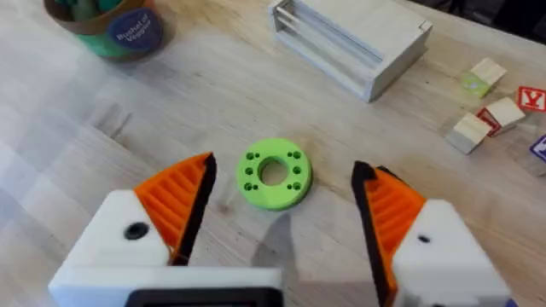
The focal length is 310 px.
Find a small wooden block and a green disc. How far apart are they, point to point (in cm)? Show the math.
Small wooden block: at (467, 135), depth ≈ 34.2 cm
Green disc: at (271, 197), depth ≈ 35.6 cm
Gap in the image plane ≈ 22.5 cm
Depth gap = 35.6 - 34.2 = 1.4 cm
Distance = sqrt(gap in the image plane^2 + depth gap^2) = sqrt(22.5^2 + 1.4^2) = 22.5 cm
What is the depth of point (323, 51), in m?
0.44
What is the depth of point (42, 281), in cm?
37.5
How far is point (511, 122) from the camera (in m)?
0.34
